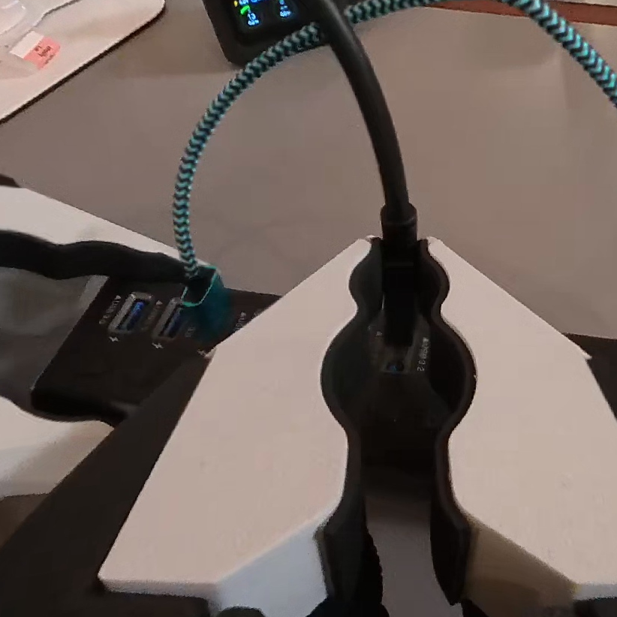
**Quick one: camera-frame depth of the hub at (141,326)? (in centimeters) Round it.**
19

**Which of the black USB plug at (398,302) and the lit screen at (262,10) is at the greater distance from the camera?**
lit screen

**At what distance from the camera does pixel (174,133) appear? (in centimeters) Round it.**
33

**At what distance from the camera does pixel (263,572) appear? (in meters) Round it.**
0.07

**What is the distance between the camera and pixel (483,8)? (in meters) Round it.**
0.33

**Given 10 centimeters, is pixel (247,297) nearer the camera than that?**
no

